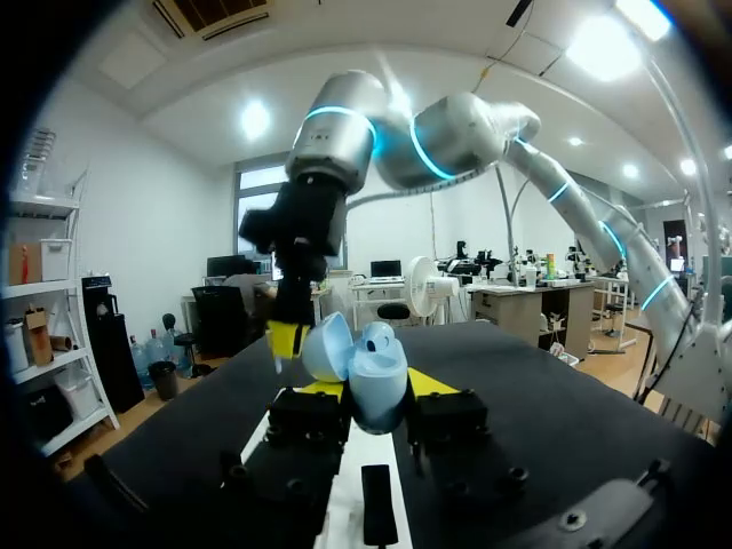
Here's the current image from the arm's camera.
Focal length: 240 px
The offset in depth of the surface at 546,239 relative to the case at 366,368 is 252.3 centimetres.
Relative to the camera, the surface at 518,445 sits at a depth of 17.0 centimetres.
In this image, the depth of the surface at 421,212 is roughly 280.1 centimetres.
Of the surface at 492,391 and the surface at 430,151, the one in front from the camera's view is the surface at 430,151.
